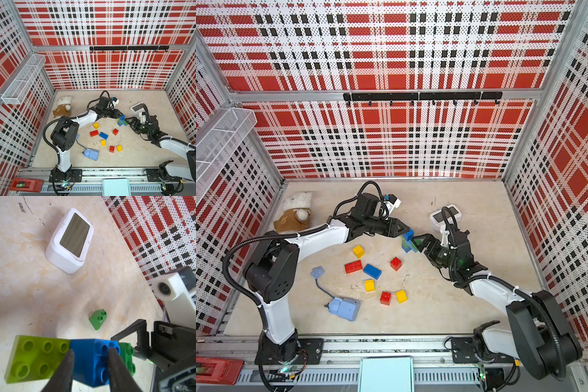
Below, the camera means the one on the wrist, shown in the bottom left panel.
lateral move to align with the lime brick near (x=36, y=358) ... left by 45 millimeters
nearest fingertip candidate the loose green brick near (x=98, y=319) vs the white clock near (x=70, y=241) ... the loose green brick
